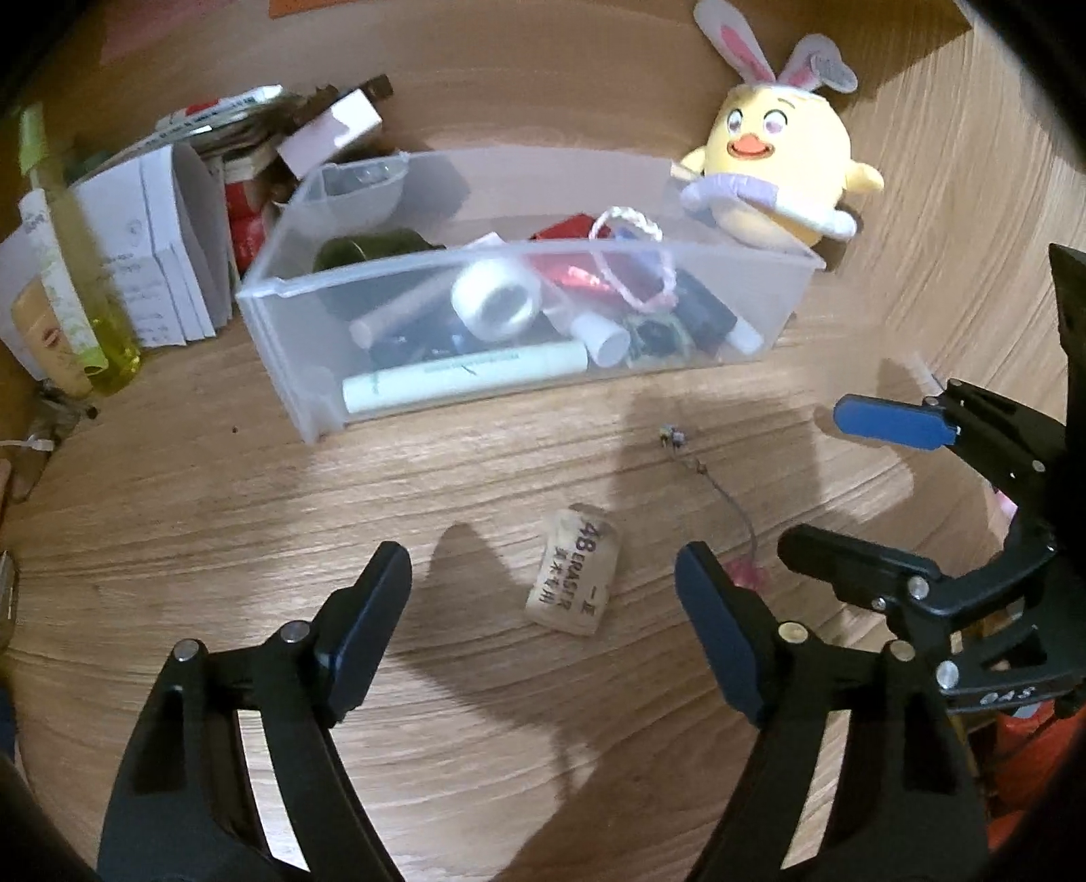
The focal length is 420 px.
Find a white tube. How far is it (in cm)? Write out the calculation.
Location: (427, 380)
Opposite edges: (343, 396), (587, 353)
Size in the image = √((587 − 343)² + (396 − 353)²) = 248 px
Actual size ≈ 10.5 cm
Distance from the camera = focal length × actual size / size in the image = 420 × 10.5 / 248 = 17.8 cm
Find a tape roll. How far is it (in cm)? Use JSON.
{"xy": [495, 295], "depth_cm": 13.9}
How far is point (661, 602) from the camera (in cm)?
13.3
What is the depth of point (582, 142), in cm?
32.9
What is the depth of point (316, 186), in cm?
18.3
